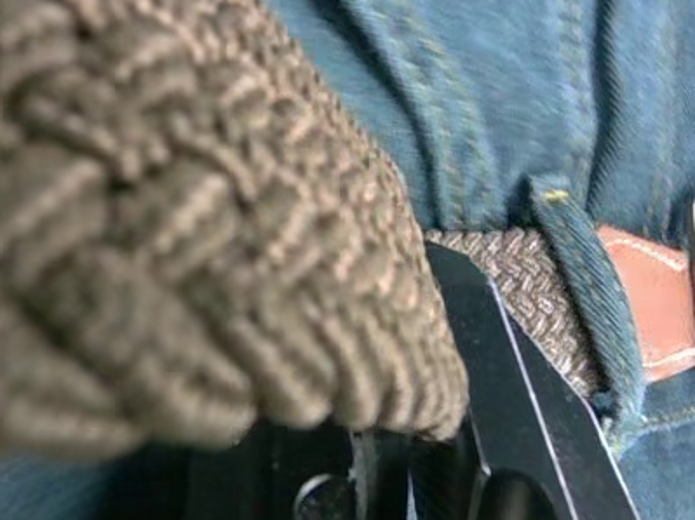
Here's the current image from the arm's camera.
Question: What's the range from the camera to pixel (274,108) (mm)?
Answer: Around 61mm.

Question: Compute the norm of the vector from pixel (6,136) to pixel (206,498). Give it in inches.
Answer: 1.4in or so.

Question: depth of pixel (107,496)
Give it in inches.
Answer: 3.1in.

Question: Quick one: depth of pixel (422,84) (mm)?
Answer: 102mm, roughly.

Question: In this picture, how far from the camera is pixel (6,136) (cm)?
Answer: That's 5.0cm.

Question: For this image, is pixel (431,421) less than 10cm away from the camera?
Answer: Yes

